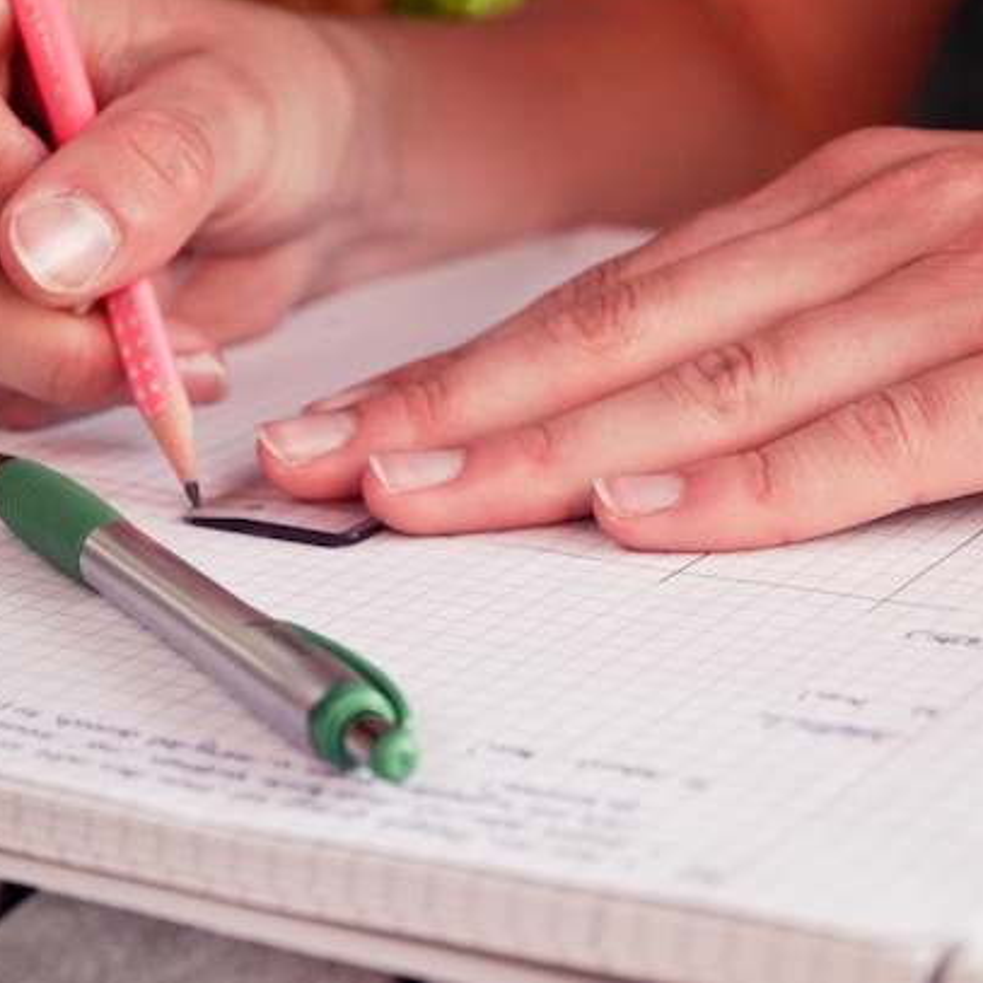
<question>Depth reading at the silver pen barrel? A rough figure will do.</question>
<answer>57 cm, roughly.</answer>
